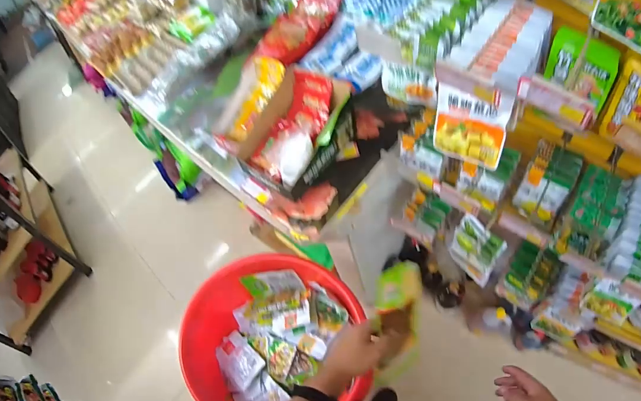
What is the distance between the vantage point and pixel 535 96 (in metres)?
0.35

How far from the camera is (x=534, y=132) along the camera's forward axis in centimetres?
71.4

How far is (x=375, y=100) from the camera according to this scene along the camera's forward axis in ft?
3.18

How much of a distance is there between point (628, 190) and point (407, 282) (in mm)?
512

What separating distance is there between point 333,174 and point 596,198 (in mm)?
592

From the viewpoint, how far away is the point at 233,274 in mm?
986

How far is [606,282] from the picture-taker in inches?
21.28

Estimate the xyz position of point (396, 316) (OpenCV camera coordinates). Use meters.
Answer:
(0.122, 0.199, 0.591)

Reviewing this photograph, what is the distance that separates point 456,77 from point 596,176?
18.01 inches

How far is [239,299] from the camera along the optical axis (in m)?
1.05

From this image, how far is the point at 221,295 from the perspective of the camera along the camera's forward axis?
968 millimetres

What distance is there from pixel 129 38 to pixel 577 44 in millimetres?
1681

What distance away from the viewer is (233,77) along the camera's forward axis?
42.52 inches

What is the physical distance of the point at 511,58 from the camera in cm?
44.8

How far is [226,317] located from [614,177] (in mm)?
1053

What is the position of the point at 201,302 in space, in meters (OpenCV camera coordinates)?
(-0.320, 0.276, 0.910)

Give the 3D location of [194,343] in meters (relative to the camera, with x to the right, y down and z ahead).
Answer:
(-0.338, 0.380, 0.868)
